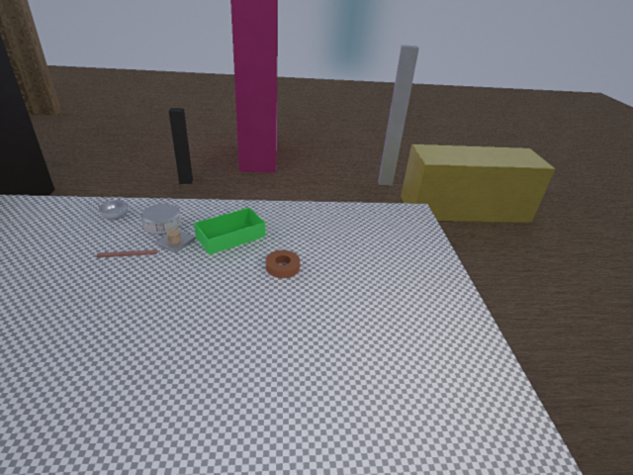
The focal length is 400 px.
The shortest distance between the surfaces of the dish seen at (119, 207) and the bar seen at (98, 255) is 13 cm.
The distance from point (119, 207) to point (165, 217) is 17 cm.
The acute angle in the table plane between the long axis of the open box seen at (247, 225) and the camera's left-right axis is 35°.
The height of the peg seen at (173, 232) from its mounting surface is 2 cm.
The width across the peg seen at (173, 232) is 3 cm.
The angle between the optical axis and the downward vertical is 55°.
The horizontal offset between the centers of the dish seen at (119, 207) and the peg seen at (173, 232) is 20 cm.
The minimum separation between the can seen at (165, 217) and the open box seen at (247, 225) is 5 cm.
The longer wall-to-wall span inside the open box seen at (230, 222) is 13 cm.
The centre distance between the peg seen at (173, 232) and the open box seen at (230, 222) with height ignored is 12 cm.
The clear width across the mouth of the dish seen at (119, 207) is 6 cm.
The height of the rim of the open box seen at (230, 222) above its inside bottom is 4 cm.
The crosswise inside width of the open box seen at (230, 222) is 7 cm.
